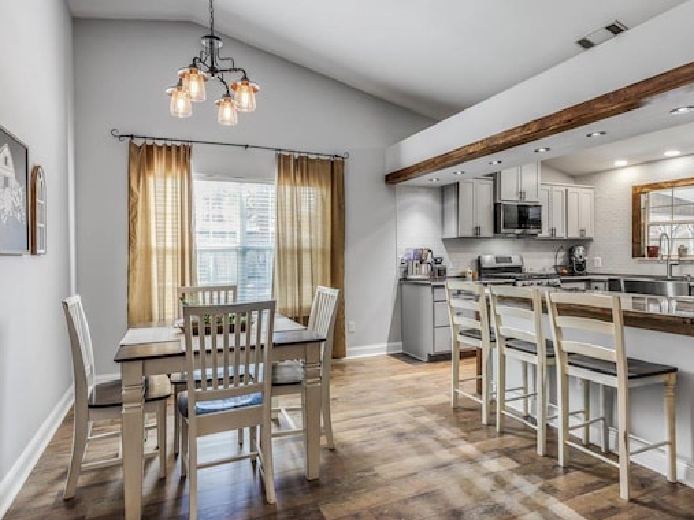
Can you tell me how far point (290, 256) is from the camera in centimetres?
472

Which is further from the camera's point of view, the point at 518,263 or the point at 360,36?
the point at 518,263

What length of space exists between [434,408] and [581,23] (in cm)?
320

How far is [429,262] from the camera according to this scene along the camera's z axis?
551 cm

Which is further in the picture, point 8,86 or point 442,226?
point 442,226

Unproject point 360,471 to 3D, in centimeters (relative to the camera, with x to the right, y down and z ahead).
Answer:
(8, 124, 249)

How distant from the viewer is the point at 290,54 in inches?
183

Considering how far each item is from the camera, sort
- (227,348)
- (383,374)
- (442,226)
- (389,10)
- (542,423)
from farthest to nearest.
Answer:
(442,226), (383,374), (389,10), (542,423), (227,348)

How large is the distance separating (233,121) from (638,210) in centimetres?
571

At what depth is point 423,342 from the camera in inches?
196

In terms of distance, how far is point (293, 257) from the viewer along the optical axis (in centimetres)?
473

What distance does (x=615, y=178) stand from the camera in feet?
20.4

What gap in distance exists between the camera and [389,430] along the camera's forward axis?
3.05 m

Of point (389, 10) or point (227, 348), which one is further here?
point (389, 10)

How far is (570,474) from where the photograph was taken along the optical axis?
2.46 m

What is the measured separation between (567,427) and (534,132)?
79.4 inches

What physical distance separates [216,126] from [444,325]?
11.0 feet

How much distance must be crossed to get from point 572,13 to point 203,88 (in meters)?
2.74

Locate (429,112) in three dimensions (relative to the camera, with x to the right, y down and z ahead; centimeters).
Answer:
(104, -188, 547)

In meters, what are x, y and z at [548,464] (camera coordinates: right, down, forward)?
(1.20, 1.22, 2.57)

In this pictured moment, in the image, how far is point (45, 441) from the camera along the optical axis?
9.18 ft

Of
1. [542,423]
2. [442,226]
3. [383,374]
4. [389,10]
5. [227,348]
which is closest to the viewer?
[227,348]

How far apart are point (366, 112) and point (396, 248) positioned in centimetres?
171
